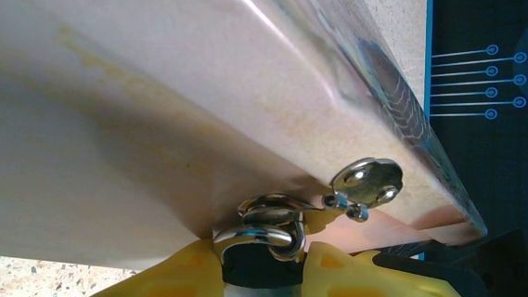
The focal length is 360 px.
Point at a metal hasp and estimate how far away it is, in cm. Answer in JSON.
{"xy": [368, 183], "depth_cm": 6.5}
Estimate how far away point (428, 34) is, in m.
0.656
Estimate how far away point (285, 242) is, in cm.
7.5
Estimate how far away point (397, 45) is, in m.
0.515
